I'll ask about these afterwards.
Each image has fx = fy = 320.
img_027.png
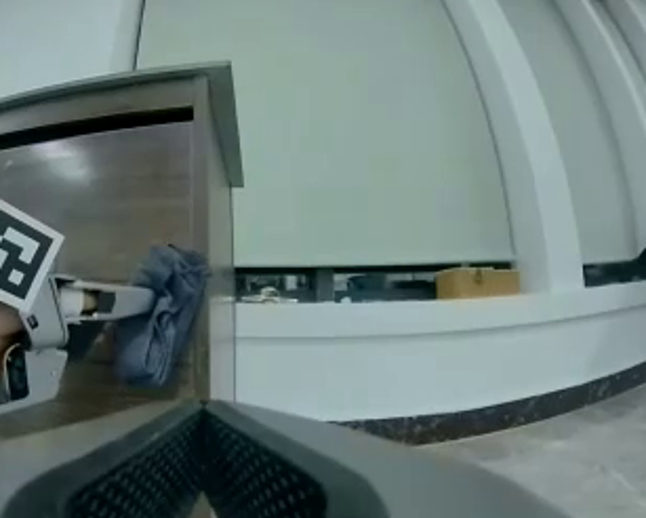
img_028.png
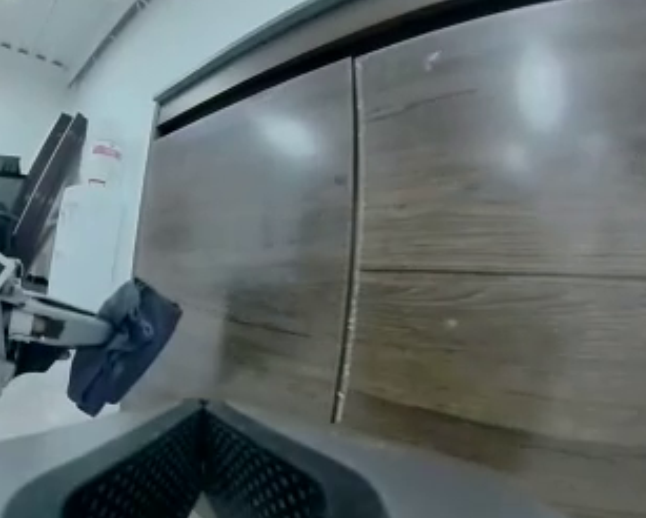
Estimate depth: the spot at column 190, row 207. The distance from the camera to the spot at column 190, row 207 is 391 millimeters.
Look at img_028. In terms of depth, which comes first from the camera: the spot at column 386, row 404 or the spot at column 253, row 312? For the spot at column 386, row 404 versus the spot at column 253, row 312, closer to the camera is the spot at column 386, row 404.
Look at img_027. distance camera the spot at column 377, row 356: The spot at column 377, row 356 is at a depth of 930 millimeters.
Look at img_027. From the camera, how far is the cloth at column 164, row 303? The cloth at column 164, row 303 has a depth from the camera of 284 millimeters.
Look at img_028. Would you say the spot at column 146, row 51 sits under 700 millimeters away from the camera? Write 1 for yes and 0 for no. 0
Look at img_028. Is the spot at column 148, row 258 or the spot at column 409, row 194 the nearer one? Between the spot at column 148, row 258 and the spot at column 409, row 194, the one more in the foreground is the spot at column 409, row 194.
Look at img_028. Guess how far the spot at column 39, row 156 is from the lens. The estimated depth of the spot at column 39, row 156 from the camera is 1746 millimeters.
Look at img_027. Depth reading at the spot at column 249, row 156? The distance between the lens and the spot at column 249, row 156 is 1107 millimeters.
